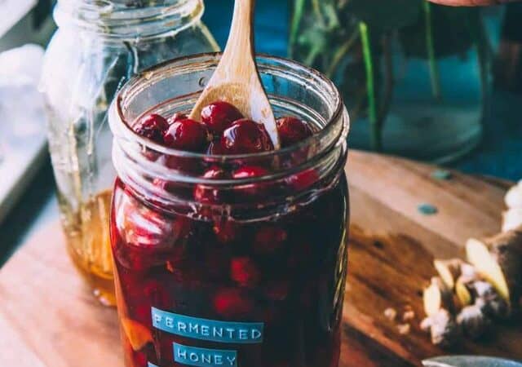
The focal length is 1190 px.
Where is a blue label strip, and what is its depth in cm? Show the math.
Pixel: (208, 328)
Edge pixels: (152, 320), (262, 336)
Size in pixels = sqrt((262 - 152)^2 + (336 - 320)^2) = 111 px
True size: about 4.0 cm
Depth = focal length * true size / size in pixels = 1190 * 4.0 / 111 = 42.9 cm
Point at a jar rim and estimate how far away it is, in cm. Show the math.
Pixel: (215, 59)
Edge pixels: (111, 108), (344, 108)
Size in pixels = 344 - 111 = 233 px
True size: about 8.8 cm
Depth = focal length * true size / size in pixels = 1190 * 8.8 / 233 = 44.9 cm
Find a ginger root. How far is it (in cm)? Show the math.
Pixel: (440, 315)
Edge pixels: (433, 277), (446, 347)
Size in pixels = sqrt((446 - 433)^2 + (347 - 277)^2) = 71 px
True size: about 3.2 cm
Depth = focal length * true size / size in pixels = 1190 * 3.2 / 71 = 53.6 cm
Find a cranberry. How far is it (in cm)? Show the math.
Pixel: (245, 138)
Edge pixels: (221, 138), (269, 138)
Size in pixels = 269 - 221 = 48 px
True size: about 1.7 cm
Depth = focal length * true size / size in pixels = 1190 * 1.7 / 48 = 42.1 cm
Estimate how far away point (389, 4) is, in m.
0.671
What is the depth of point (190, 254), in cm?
41.8
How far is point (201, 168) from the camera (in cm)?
41.1
